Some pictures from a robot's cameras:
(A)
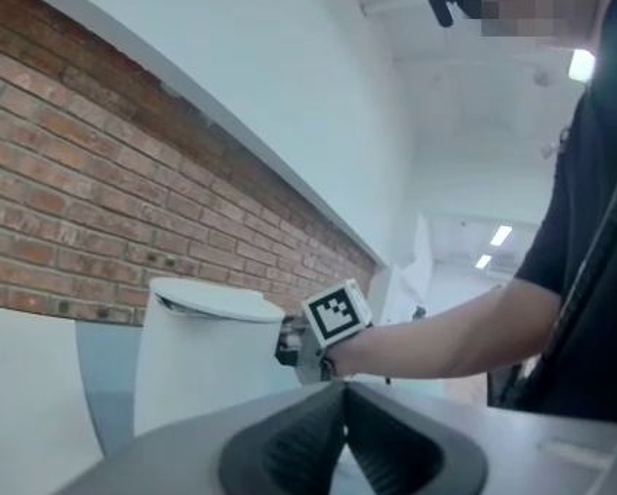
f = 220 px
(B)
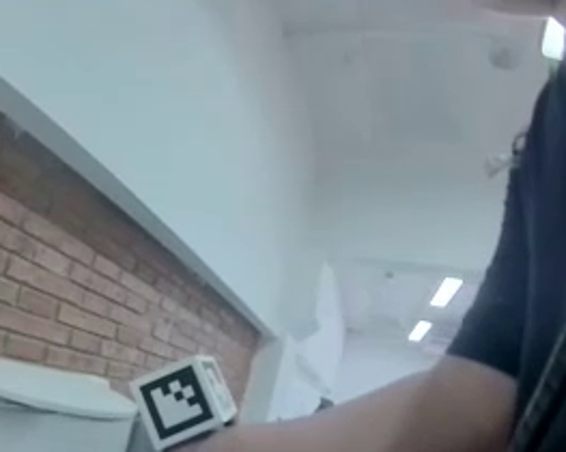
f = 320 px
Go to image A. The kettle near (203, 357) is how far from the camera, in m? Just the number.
0.146
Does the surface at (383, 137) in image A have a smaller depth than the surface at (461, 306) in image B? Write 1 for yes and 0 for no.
1
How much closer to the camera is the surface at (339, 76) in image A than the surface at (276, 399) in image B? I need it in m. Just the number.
1.009
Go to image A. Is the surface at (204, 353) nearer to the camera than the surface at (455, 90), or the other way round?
surface at (204, 353)
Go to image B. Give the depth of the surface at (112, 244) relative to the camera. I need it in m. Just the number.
0.887
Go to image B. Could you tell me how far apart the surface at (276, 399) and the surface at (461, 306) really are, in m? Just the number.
4.111
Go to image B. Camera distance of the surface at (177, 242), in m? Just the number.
1.041
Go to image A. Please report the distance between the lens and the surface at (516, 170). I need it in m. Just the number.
1.717
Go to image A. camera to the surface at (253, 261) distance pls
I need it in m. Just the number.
0.910
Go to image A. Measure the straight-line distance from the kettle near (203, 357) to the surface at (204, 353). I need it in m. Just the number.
0.004
